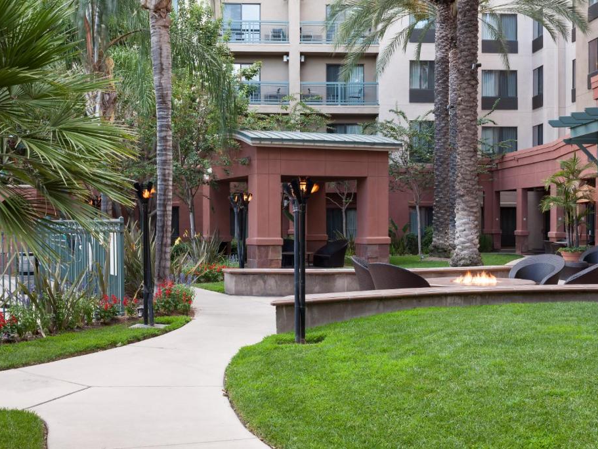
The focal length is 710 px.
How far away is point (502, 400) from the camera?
5995 mm

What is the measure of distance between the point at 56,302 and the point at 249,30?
31021mm

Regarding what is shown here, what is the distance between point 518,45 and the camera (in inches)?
1529

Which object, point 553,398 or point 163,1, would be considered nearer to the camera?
point 553,398

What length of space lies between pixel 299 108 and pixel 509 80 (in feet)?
40.2

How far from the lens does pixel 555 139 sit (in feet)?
122

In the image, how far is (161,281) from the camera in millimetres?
15187

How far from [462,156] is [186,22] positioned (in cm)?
1059

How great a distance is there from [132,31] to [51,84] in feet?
44.2

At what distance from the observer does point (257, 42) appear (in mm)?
39512

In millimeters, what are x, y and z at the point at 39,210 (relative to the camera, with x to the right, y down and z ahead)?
(-2555, -135, 6974)

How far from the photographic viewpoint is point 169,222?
15.3 metres

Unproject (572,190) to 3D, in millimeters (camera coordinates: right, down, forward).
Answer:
(8471, -1038, 21926)

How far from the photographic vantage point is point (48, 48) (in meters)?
6.16

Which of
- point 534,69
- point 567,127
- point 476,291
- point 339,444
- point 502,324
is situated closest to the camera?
point 339,444

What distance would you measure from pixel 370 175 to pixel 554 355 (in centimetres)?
1544

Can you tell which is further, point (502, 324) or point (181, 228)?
point (181, 228)

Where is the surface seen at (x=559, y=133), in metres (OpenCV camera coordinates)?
(13.91, -4.87, 37.74)

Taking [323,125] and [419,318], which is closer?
[419,318]

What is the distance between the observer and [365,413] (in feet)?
20.7

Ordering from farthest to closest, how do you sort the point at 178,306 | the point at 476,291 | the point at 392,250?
the point at 392,250, the point at 178,306, the point at 476,291

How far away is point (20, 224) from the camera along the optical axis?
578cm

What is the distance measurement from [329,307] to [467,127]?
11694 mm
